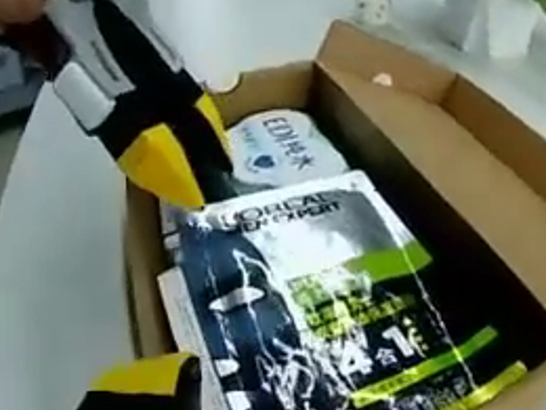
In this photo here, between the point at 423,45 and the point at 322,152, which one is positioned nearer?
the point at 322,152

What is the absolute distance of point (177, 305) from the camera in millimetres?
208

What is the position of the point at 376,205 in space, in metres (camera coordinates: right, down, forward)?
(0.059, 0.000, 0.247)

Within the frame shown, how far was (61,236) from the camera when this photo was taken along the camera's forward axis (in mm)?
348

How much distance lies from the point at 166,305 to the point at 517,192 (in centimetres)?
25.6

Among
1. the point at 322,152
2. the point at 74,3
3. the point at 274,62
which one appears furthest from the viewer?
the point at 274,62

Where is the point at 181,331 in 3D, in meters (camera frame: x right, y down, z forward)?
(-0.044, 0.057, 0.197)

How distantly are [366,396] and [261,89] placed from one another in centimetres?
25.3

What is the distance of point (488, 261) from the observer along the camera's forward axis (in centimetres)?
18.4

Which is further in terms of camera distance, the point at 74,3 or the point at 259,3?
the point at 259,3

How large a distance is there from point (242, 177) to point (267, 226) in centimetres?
5.1

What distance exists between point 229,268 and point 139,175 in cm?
6.2

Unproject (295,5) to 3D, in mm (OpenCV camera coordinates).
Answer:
(26, -370, 775)

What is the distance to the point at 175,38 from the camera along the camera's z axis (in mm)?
677

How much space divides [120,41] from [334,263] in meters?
0.166

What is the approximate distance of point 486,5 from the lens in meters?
0.499

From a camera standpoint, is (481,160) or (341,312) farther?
(481,160)

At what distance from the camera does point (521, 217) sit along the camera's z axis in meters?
0.260

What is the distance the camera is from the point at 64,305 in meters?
0.294

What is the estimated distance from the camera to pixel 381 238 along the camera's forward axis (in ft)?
0.738

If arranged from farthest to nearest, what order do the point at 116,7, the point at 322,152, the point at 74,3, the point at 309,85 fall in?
the point at 309,85, the point at 322,152, the point at 116,7, the point at 74,3

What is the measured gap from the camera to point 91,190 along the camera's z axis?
0.391 m

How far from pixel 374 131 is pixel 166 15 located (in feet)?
2.154
